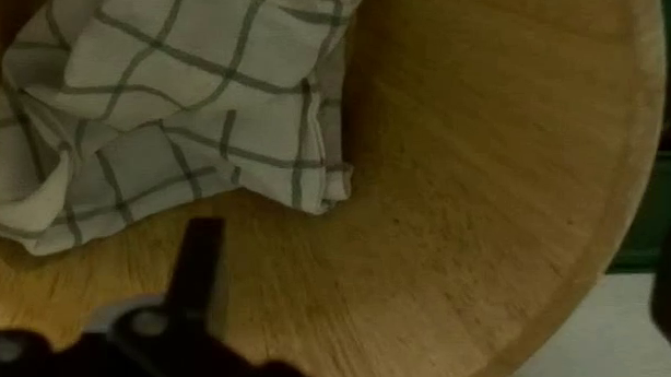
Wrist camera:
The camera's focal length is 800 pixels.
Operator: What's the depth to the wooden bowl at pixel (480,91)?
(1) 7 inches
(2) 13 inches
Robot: (2) 13 inches
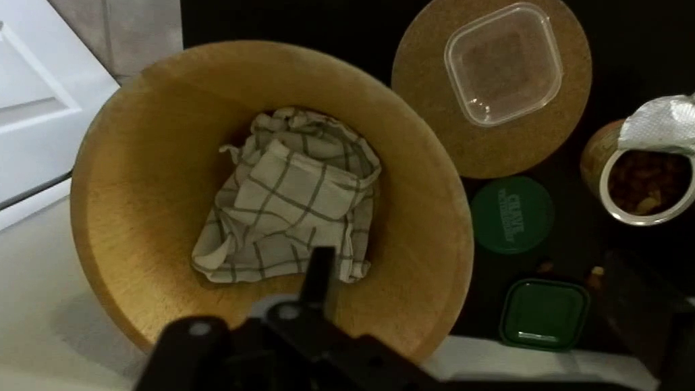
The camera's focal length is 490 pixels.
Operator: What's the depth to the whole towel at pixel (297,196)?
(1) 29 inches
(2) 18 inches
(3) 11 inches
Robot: (2) 18 inches
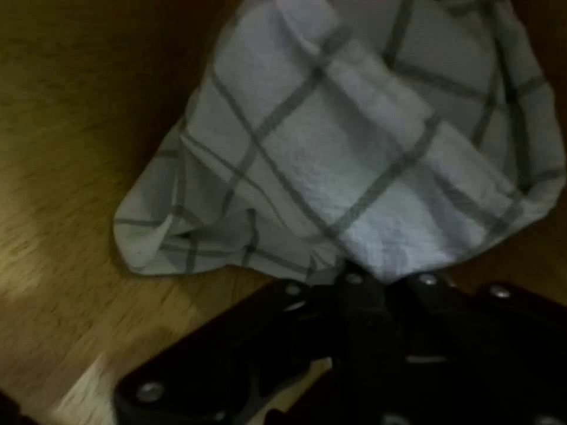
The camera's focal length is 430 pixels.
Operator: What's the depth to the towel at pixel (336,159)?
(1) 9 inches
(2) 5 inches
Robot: (2) 5 inches
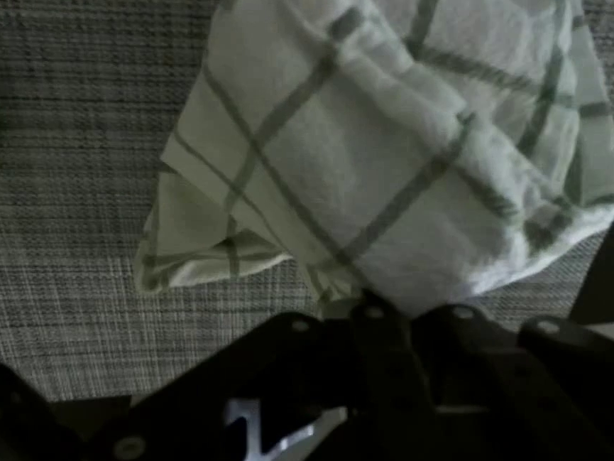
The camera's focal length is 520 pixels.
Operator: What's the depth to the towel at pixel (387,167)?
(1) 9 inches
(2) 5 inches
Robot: (2) 5 inches
